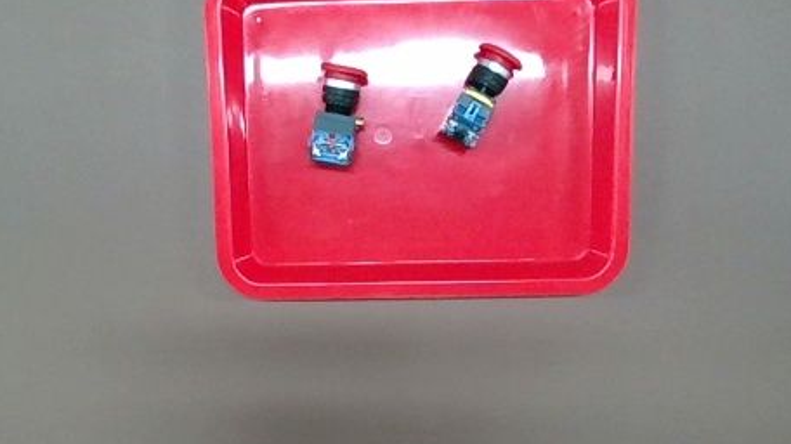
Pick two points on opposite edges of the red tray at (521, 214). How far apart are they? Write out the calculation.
True size ~ 32.8 cm
Edge pixels: (212, 130), (631, 122)
Apparent size = sqrt((631 - 212)**2 + (130 - 122)**2) = 419 px
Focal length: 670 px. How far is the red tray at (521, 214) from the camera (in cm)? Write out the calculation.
Distance from the camera = focal length * true size / apparent size = 670 * 32.8 / 419 = 52.4 cm
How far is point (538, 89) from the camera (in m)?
0.545
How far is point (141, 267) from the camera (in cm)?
57.6
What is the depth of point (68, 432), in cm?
59.9
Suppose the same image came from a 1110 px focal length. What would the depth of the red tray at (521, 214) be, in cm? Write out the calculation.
Distance from the camera = focal length * true size / apparent size = 1110 * 32.8 / 419 = 86.9 cm
